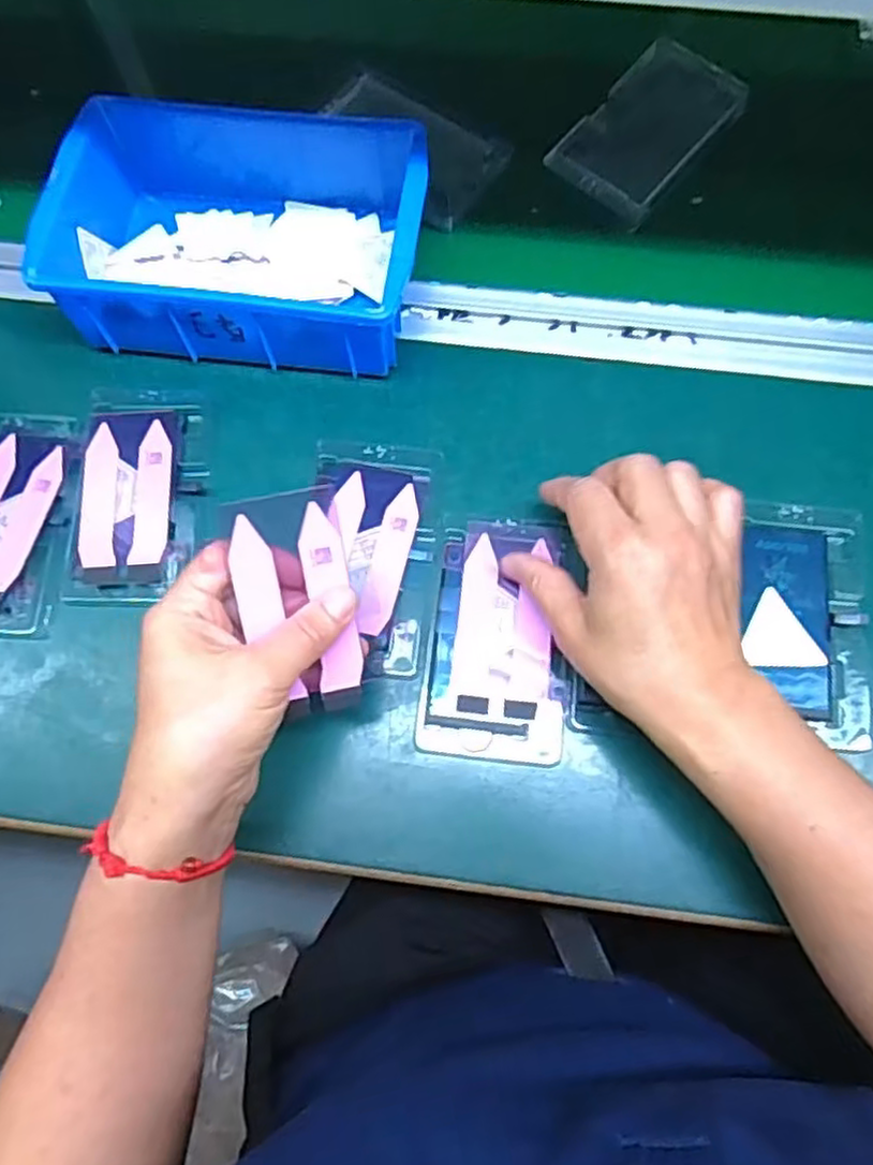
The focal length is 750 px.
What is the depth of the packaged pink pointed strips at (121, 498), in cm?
42.2
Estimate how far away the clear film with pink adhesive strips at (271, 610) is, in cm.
33.2
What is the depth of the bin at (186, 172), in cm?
43.7
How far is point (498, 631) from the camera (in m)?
0.389
